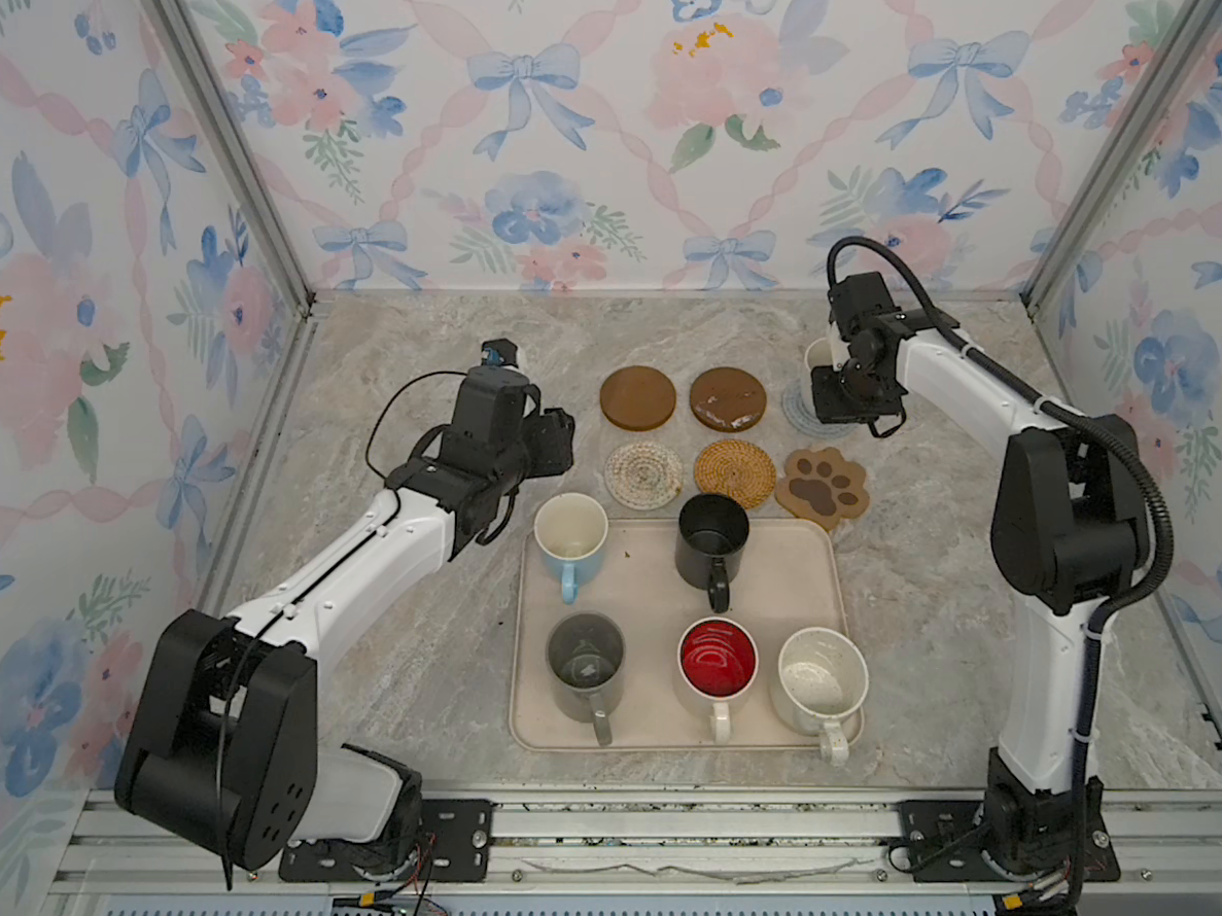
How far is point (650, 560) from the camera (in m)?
0.948
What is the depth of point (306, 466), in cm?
103.1
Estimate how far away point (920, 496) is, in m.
1.007
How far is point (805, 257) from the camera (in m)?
1.214
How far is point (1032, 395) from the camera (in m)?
0.622
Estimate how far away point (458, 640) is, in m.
0.882
